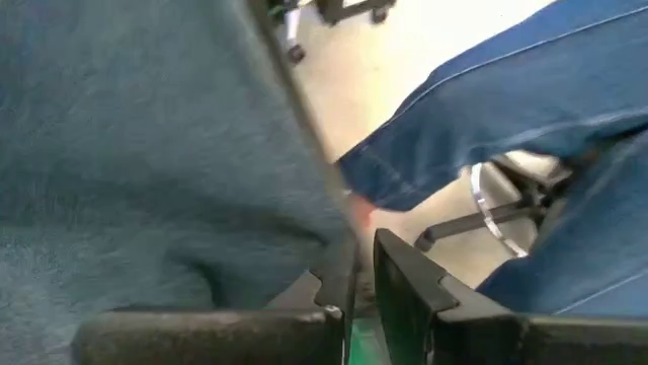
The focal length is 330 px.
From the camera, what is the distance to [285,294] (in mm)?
64

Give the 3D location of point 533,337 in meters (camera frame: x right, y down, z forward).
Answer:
(0.021, 0.016, 0.034)

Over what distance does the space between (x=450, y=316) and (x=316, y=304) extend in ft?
0.07

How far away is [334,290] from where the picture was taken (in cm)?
6.4

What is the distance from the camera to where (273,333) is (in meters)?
0.04

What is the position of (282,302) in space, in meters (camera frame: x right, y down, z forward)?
(-0.008, 0.021, 0.060)

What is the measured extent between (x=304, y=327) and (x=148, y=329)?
1.7 cm

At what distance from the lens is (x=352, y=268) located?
7.6 centimetres

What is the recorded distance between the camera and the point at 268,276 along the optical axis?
160mm

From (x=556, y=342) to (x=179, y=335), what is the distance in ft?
0.13

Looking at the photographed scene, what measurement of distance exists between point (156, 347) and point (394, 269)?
0.06m

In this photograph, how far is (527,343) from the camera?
0.03 meters

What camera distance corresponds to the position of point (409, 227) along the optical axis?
99.1 cm

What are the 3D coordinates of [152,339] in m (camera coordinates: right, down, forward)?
(-0.019, 0.017, 0.036)

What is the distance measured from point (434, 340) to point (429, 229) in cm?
91.2

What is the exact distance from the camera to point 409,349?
7.0cm

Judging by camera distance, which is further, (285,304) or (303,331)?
(285,304)

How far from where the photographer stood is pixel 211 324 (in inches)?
1.38
